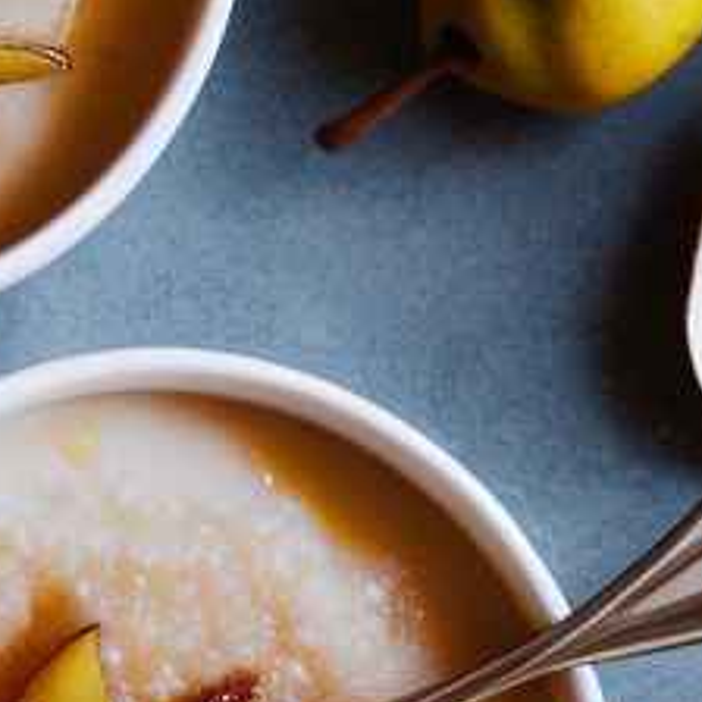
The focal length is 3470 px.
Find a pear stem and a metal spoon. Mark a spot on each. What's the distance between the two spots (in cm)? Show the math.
Pear stem: at (396, 98), depth ~ 54.4 cm
Metal spoon: at (631, 618), depth ~ 51.9 cm
Difference in the image plane ~ 8.7 cm
Depth difference = 54.4 - 51.9 = 2.5 cm
Total distance = sqrt(difference in the image plane**2 + depth difference**2) = sqrt(8.7**2 + 2.5**2) = 9.1 cm
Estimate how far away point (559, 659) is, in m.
0.517
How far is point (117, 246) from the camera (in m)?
0.558
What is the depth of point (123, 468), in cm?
52.3
